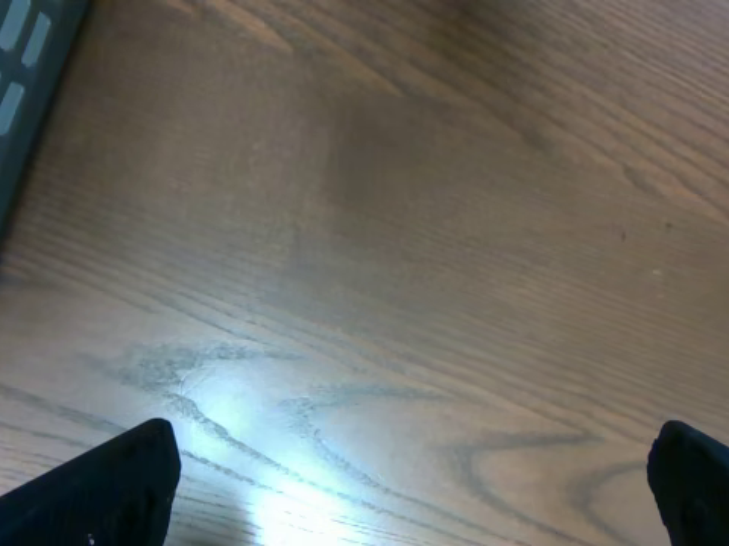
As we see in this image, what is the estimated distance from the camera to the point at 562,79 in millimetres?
333

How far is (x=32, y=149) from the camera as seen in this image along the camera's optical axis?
306mm

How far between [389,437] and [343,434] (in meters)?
0.030

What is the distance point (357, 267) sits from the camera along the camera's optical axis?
0.324m

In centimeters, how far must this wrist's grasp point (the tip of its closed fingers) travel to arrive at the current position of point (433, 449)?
25.4

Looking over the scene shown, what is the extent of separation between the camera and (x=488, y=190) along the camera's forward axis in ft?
1.082

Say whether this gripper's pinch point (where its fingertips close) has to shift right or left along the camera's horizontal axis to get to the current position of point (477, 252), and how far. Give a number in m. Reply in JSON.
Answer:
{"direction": "right", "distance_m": 0.069}

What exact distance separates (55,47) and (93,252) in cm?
11.3

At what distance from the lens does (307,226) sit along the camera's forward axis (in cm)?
32.0

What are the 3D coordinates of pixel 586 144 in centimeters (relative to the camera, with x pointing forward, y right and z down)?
(33.5, 15.8, -9.1)

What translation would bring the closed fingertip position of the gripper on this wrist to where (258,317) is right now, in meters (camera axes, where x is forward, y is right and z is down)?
(0.224, -0.074, -0.006)

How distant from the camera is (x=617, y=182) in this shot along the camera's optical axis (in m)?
0.338

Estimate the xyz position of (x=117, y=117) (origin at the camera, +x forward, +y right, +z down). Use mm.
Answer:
(310, -147, -93)

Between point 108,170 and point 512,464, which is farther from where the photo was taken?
point 512,464

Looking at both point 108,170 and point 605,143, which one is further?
point 605,143

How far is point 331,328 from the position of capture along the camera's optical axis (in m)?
0.323

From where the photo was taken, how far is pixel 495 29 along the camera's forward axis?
32.8 centimetres

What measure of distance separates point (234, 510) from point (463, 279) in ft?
0.687

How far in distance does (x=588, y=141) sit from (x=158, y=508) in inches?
13.39

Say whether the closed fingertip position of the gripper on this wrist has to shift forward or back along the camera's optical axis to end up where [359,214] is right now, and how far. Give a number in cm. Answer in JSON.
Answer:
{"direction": "forward", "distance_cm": 22.8}

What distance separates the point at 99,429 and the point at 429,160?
0.265m

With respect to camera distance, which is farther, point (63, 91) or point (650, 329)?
point (650, 329)

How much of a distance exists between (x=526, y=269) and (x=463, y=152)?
0.091 meters

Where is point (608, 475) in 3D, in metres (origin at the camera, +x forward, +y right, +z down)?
(0.342, 0.178, 0.148)

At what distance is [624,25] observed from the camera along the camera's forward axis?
1.102ft
